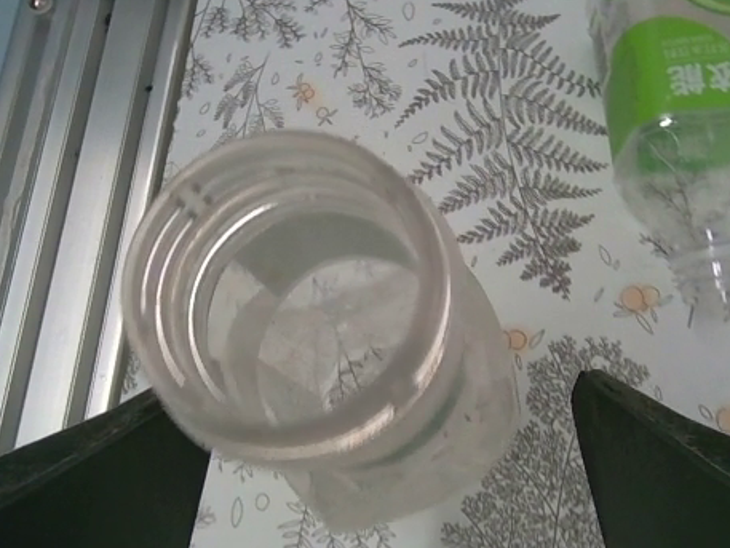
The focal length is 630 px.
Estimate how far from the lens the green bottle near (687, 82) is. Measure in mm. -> 225 mm
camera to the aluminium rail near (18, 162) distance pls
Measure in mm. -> 317 mm
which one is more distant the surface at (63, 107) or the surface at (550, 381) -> the surface at (63, 107)
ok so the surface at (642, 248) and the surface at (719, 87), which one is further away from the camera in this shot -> the surface at (642, 248)
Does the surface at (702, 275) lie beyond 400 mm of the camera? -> no
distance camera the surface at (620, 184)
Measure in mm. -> 263 mm
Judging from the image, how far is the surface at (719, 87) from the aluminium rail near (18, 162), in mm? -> 312 mm
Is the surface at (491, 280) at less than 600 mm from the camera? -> yes
